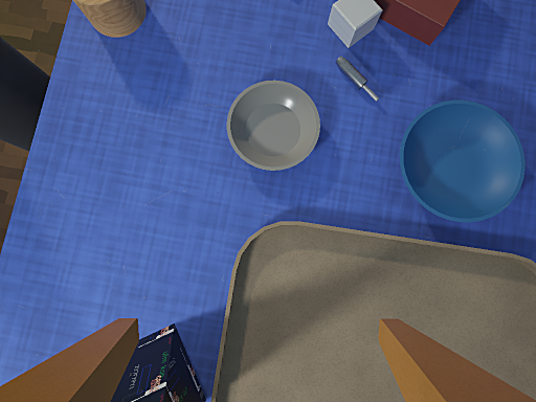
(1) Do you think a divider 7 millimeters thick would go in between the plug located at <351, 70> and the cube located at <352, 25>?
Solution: Yes
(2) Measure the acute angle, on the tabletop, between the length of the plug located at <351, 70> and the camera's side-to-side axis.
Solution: ~49°
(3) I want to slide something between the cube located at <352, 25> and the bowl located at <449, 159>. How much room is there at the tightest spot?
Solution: ~85 millimeters
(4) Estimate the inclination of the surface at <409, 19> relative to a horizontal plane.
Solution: ~90°
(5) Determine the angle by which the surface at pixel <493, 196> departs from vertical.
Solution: ~43°
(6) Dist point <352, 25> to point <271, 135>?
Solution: ~110 millimeters
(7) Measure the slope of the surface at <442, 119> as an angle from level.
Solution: ~44°
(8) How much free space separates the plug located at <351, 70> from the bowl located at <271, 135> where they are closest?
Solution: ~42 millimeters
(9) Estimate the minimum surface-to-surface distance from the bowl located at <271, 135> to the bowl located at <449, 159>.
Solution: ~65 millimeters
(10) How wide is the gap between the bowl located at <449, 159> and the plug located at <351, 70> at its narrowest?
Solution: ~36 millimeters
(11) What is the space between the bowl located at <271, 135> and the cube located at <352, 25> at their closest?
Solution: ~63 millimeters
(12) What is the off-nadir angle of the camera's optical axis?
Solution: ~7°
